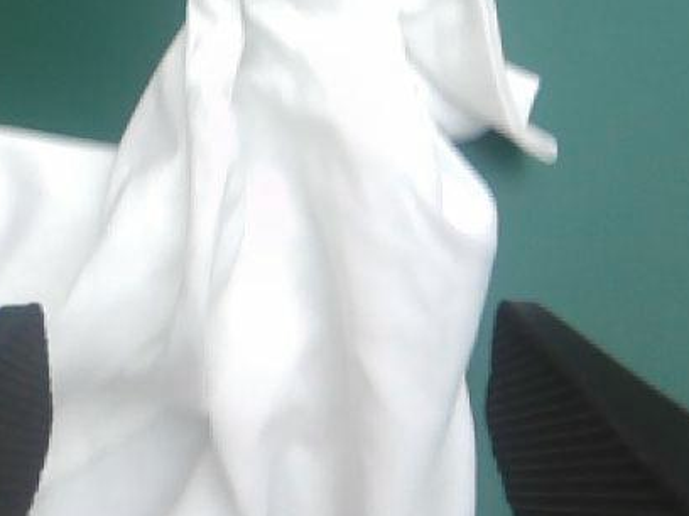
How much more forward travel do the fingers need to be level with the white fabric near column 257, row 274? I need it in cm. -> approx. 15.5 centimeters
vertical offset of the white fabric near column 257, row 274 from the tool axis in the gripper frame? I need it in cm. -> down by 7.3 centimeters
